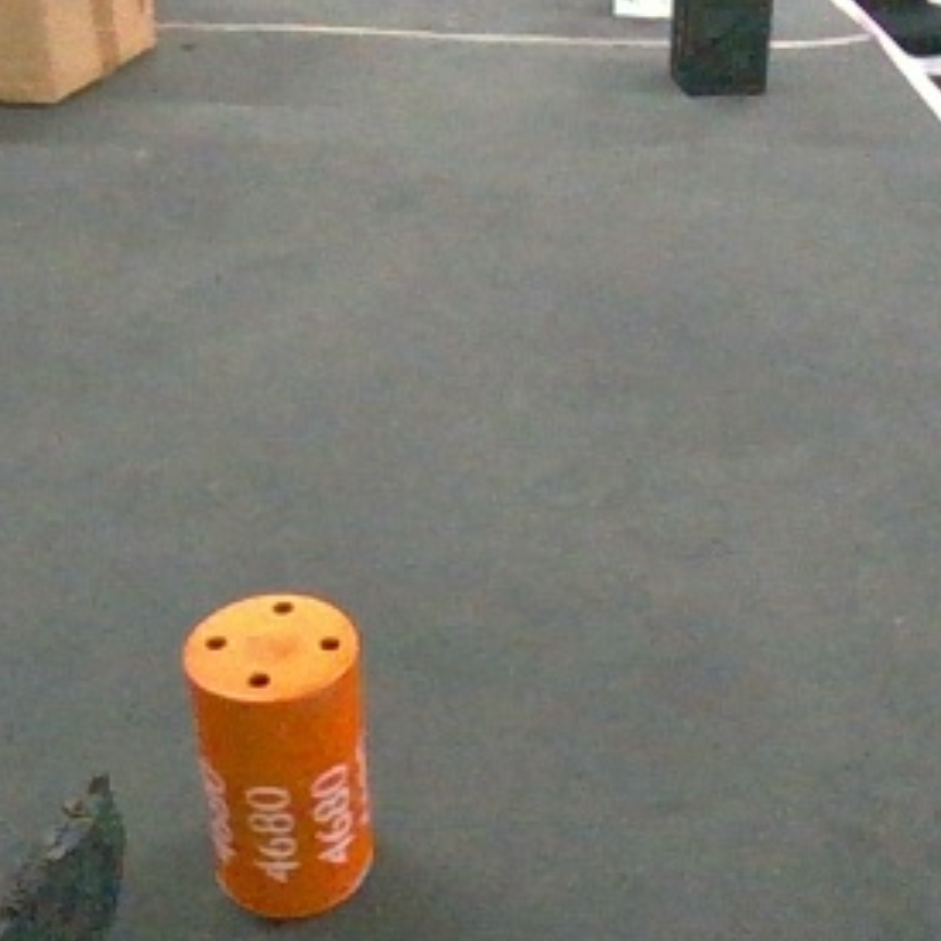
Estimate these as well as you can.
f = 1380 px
Tell me how wide the small orange cylindrical cap is.
[A] 43 mm [B] 20 mm [C] 14 mm [D] 29 mm
Answer: [A]
How far away from the viewer does the small orange cylindrical cap sit?
[A] 718 mm [B] 352 mm [C] 84 mm [D] 172 mm
Answer: [B]
Figure out the length of the small orange cylindrical cap.
[A] 91 mm [B] 768 mm [C] 377 mm [D] 185 mm
Answer: [A]
